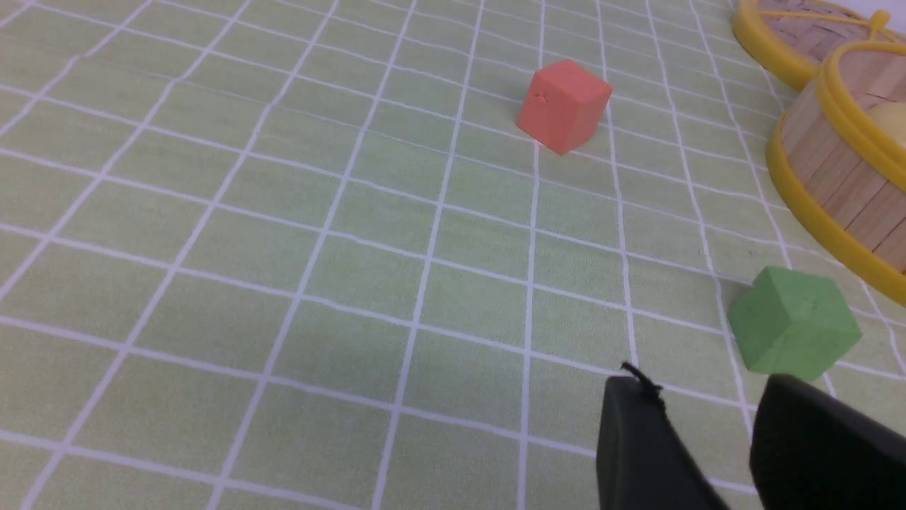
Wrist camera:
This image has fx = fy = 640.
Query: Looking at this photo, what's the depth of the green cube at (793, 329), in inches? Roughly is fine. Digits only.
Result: 10
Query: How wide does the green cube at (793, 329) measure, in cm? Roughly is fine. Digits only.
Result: 5
